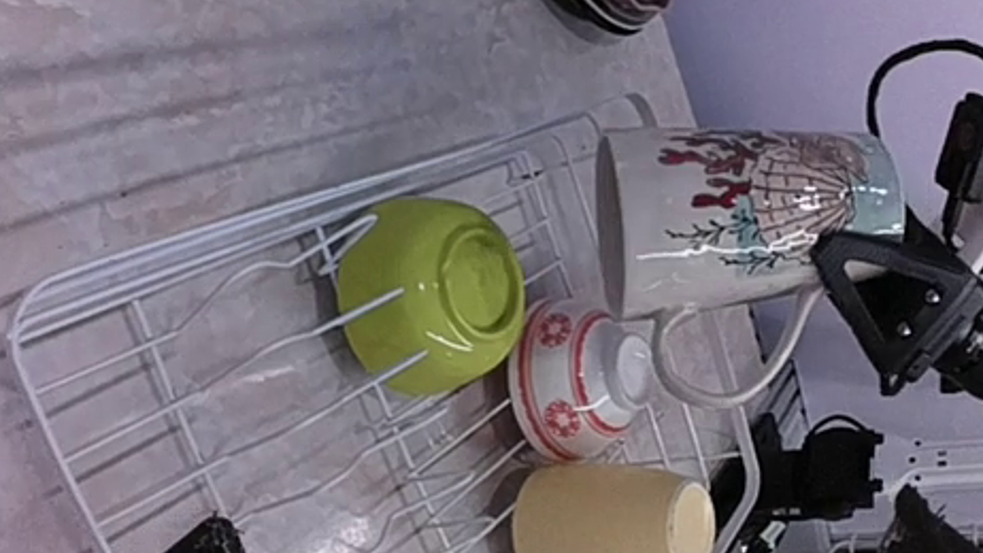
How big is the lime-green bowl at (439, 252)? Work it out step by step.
Actual size ~ 9.9 cm
Opposite edges: (431, 200), (431, 392)
Size in the image = 392 - 200 = 192 px
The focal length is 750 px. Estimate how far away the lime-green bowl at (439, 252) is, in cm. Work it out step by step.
Distance = focal length * actual size / size in the image = 750 * 9.9 / 192 = 38.7 cm
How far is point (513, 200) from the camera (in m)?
0.540
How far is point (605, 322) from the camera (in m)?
0.462
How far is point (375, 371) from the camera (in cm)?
37.0
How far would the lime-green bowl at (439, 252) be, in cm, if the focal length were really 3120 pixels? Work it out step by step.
Distance = focal length * actual size / size in the image = 3120 * 9.9 / 192 = 160.9 cm
